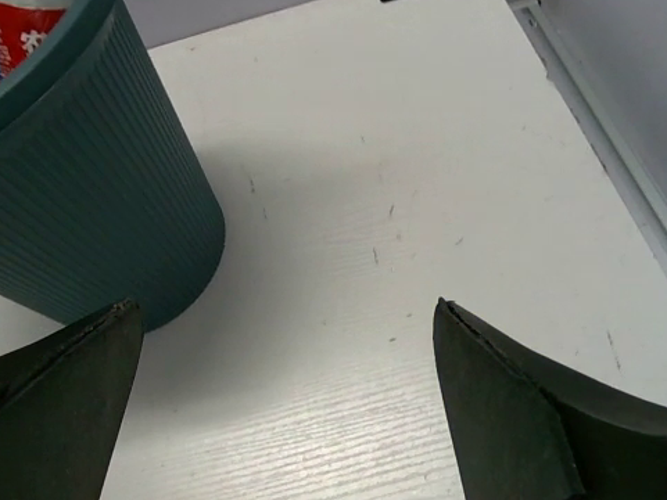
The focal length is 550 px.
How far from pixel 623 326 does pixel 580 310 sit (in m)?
0.027

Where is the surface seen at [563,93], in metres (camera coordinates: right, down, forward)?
(0.206, -0.140, 0.494)

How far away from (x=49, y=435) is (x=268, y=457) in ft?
0.937

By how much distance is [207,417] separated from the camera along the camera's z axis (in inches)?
14.99

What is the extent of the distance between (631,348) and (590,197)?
0.119 meters

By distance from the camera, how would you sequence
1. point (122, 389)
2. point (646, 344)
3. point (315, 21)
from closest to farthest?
point (122, 389) < point (646, 344) < point (315, 21)

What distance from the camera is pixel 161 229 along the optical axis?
341 mm

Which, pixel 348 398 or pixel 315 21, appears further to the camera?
pixel 315 21

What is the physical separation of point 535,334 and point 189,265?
0.248 meters

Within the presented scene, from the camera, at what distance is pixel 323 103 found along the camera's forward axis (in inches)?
20.17

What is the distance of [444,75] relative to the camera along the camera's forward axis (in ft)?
1.652

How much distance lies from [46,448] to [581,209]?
401 millimetres

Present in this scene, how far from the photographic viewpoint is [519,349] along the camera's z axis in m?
0.109

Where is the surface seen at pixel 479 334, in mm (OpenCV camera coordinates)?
(31, 18, 118)

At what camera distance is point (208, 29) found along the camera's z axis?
1.954 ft

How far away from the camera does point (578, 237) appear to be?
0.401m

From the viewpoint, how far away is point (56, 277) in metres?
0.305

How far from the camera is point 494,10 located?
535mm

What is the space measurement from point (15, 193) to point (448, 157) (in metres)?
0.327

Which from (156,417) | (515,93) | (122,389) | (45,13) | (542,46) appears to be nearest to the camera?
(122,389)

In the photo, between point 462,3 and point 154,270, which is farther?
point 462,3

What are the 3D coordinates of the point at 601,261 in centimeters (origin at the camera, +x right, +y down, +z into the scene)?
(18.8, 0.8, 38.9)

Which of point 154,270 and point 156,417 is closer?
point 154,270
